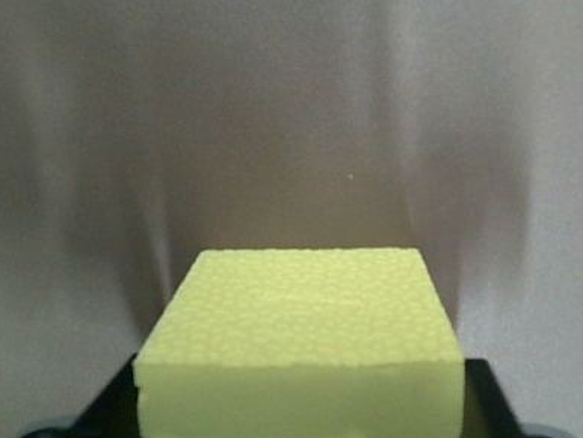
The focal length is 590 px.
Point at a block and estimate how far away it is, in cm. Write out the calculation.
Pixel: (301, 372)
Endpoints: (139, 389), (462, 389)
Size in pixels = 462 - 139 = 323 px
Actual size ≈ 5.9 cm
Distance from the camera = focal length · actual size / size in pixels = 590 · 5.9 / 323 = 10.8 cm
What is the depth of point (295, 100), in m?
0.151
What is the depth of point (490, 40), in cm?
14.9
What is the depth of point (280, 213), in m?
0.158
